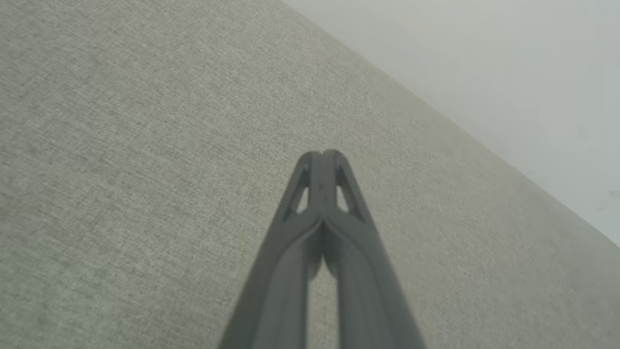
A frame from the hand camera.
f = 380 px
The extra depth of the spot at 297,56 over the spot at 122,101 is 0.131 meters.
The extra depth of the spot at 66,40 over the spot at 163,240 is 0.029 meters.
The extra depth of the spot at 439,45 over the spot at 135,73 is 0.401 meters.
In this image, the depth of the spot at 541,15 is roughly 0.565 meters.
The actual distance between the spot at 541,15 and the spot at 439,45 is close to 0.167 meters.
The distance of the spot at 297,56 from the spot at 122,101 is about 0.173 meters.
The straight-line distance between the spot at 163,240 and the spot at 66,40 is 0.129 meters.
